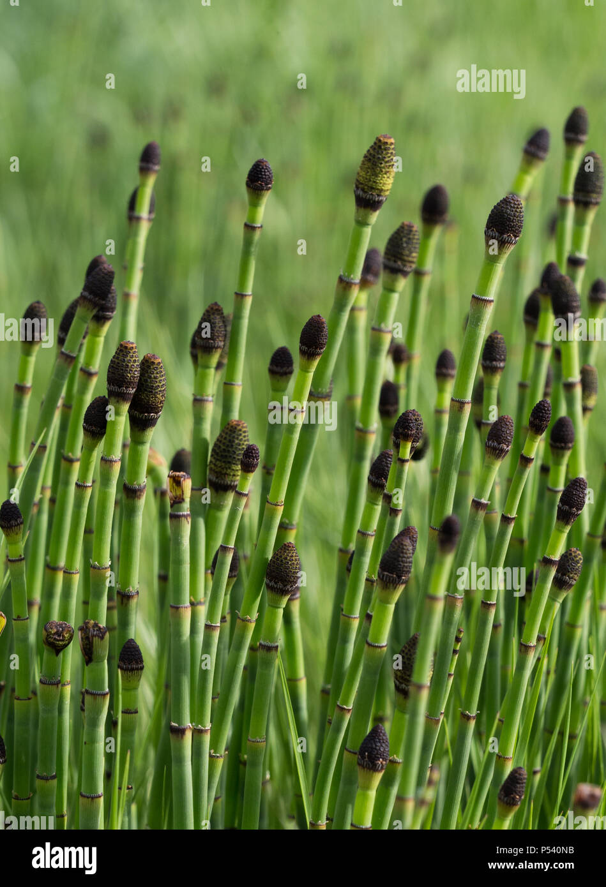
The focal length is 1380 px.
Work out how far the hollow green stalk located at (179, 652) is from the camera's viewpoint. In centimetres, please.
45.1 centimetres

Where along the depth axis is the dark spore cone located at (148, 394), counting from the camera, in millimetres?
435 millimetres

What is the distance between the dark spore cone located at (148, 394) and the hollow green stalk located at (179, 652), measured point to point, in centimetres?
8.6 centimetres

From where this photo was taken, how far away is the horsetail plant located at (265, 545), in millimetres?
468 millimetres

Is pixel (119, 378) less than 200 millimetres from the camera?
Nope

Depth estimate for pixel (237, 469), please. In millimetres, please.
463 millimetres

